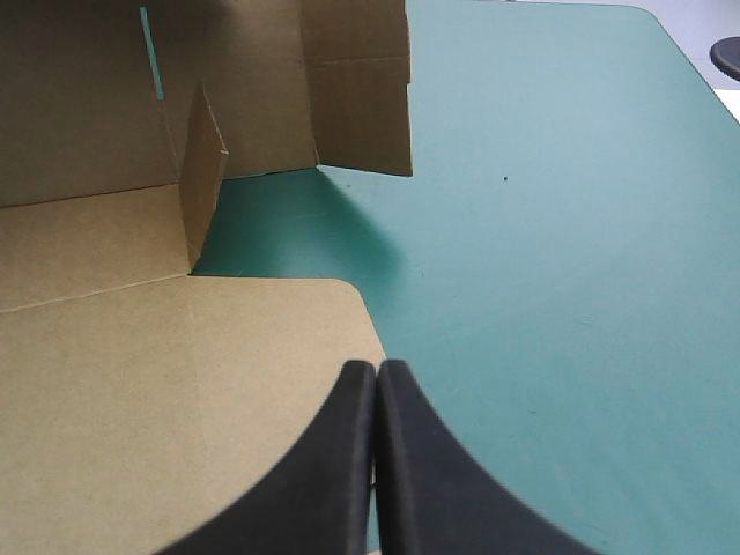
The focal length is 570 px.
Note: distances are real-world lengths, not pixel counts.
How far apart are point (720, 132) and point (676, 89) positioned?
74mm

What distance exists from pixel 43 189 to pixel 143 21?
133 mm

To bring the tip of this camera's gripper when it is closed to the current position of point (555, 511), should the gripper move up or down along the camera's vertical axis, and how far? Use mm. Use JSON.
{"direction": "down", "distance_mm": 86}

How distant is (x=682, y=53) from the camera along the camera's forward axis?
0.61m

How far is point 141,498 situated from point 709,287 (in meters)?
0.35

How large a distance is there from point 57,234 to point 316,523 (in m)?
0.37

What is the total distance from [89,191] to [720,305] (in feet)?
1.38

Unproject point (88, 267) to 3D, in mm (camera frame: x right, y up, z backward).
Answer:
(-172, -10, -354)

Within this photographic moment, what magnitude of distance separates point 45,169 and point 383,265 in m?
0.23

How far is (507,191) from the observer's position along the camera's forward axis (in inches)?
16.96

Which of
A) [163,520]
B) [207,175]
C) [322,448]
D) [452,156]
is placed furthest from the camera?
[452,156]

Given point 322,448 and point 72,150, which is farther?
point 72,150

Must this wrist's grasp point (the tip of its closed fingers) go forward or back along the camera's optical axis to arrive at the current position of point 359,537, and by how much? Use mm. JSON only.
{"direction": "back", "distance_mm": 60}

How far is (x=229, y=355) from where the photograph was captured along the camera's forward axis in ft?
1.02

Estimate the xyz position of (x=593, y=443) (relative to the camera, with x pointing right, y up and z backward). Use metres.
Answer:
(0.111, -0.096, -0.286)

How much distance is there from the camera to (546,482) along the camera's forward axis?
270mm

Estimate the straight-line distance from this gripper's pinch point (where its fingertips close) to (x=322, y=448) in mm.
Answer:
40

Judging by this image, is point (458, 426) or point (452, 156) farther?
point (452, 156)

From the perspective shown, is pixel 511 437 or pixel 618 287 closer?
pixel 511 437

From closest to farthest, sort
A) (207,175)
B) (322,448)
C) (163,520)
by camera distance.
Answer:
1. (322,448)
2. (163,520)
3. (207,175)

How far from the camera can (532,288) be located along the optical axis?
0.36 m

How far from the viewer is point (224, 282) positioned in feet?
1.15

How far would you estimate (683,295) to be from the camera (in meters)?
0.36

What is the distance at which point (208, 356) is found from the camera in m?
0.31

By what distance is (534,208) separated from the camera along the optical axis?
1.369 feet

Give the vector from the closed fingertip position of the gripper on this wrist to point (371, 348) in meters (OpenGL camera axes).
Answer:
(0.000, -0.022, -0.196)

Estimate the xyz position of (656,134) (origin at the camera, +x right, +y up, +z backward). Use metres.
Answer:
(0.246, 0.100, -0.494)
